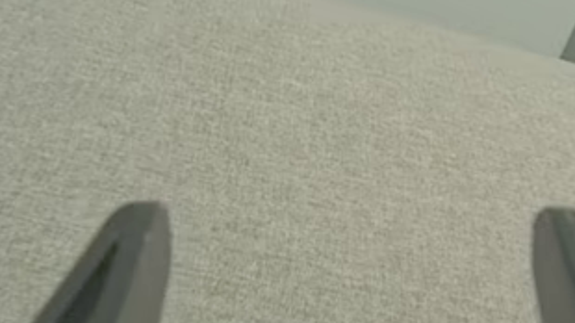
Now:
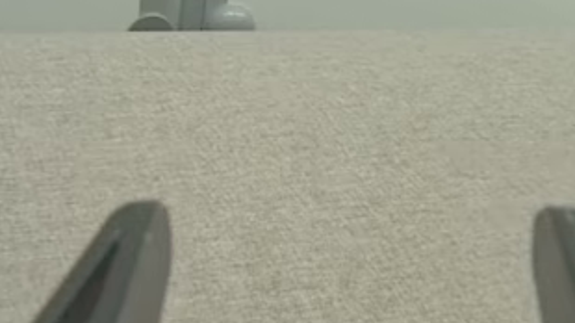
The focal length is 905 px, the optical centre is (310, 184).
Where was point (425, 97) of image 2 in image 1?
out of view
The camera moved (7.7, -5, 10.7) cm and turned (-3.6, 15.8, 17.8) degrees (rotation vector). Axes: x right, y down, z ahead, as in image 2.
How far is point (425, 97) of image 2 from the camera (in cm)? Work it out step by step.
Same point in image 1: out of view, so can't triangulate
Depth by eye: about 36.9 cm
